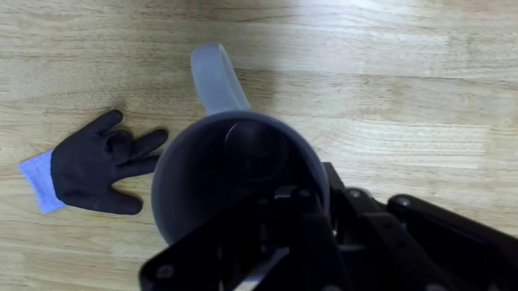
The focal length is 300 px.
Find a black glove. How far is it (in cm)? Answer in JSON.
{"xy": [86, 173], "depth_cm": 36.0}
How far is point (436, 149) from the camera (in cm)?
34.9
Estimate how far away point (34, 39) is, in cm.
35.0
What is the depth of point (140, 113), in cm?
35.9
